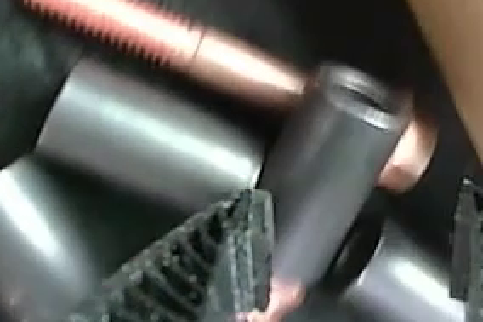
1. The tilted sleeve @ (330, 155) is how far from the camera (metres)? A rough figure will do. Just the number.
0.12
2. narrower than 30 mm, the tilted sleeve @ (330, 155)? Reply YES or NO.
YES
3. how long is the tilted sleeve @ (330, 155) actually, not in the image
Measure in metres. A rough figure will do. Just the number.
0.03
